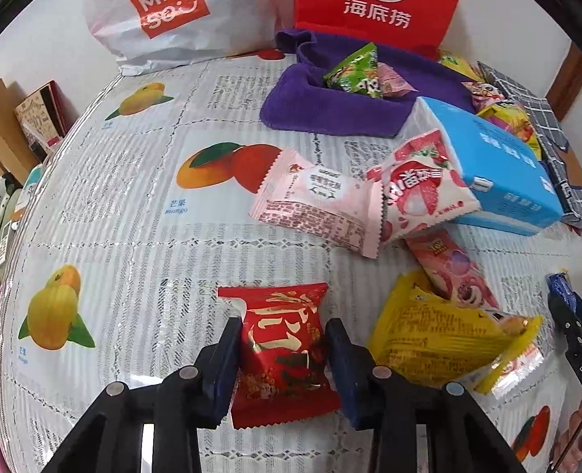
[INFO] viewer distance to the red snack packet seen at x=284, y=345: 0.094 metres
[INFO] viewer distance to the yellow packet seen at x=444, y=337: 0.094 metres
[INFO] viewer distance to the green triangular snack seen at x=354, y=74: 0.188 metres
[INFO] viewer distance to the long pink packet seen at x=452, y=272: 0.127 metres
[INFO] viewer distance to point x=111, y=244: 0.140 metres
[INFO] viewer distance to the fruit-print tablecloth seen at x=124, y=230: 0.145 metres
